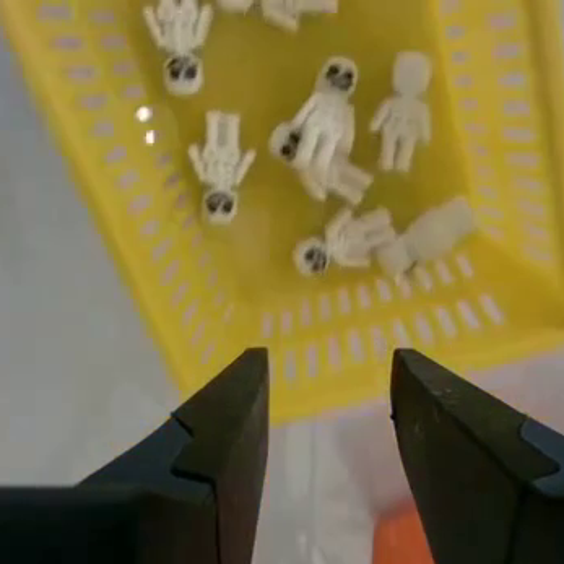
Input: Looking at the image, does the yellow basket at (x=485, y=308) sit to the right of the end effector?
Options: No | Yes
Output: Yes
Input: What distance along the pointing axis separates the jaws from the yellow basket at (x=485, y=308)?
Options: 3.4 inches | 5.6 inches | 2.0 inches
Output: 2.0 inches
